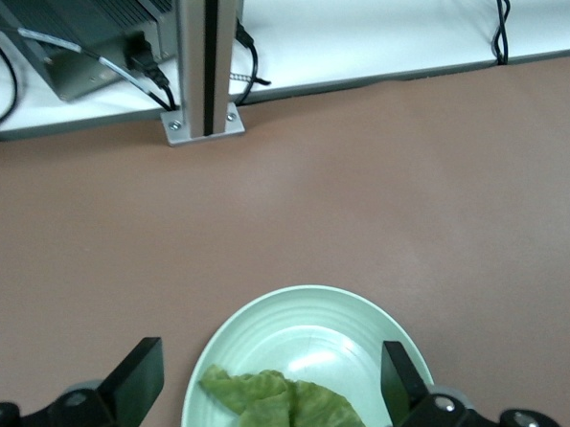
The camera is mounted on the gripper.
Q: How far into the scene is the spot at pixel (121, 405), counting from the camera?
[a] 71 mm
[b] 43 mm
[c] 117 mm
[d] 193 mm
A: [c] 117 mm
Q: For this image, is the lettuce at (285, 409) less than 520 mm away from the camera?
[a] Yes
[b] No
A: [a] Yes
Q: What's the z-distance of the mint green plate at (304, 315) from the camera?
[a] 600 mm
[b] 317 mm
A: [b] 317 mm
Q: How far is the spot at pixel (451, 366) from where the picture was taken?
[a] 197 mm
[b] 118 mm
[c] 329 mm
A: [c] 329 mm
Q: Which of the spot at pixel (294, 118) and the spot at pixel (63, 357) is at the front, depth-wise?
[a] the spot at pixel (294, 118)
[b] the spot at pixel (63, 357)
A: [b] the spot at pixel (63, 357)
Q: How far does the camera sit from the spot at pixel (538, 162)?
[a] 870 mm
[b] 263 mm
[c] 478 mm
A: [c] 478 mm
